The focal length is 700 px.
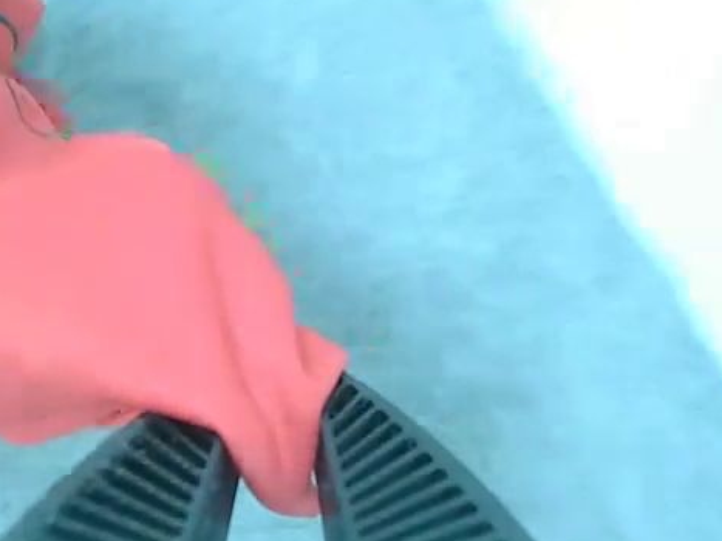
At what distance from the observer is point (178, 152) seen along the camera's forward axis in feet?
1.114

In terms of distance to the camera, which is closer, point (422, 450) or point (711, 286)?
point (422, 450)

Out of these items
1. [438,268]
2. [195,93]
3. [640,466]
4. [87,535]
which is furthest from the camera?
[640,466]

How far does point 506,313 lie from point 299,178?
148mm

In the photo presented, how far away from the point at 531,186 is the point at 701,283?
0.432 ft

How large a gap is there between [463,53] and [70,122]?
23.2 cm

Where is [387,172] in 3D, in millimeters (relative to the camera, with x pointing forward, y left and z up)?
(391, -15, 55)

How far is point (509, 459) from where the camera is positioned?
0.404 m

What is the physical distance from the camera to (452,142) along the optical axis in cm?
41.3

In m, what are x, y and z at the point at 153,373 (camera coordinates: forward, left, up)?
(0.111, 0.033, -0.016)

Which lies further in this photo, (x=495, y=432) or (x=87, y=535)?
(x=495, y=432)

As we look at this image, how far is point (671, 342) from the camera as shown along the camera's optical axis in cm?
46.9

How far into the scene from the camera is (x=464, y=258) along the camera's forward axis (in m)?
0.407

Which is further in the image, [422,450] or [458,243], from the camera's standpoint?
[458,243]

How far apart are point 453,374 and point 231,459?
0.965ft

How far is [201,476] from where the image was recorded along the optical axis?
9.9 centimetres

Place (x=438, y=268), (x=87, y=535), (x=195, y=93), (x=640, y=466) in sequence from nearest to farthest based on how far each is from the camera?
(x=87, y=535) < (x=195, y=93) < (x=438, y=268) < (x=640, y=466)

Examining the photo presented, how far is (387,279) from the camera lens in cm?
38.3

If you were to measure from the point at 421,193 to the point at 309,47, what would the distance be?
0.102 m

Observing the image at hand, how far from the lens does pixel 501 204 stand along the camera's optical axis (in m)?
0.424

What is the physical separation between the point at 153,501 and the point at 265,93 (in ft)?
0.978

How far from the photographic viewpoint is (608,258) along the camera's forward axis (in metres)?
0.455

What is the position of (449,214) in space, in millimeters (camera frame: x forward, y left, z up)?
(406, -51, 33)
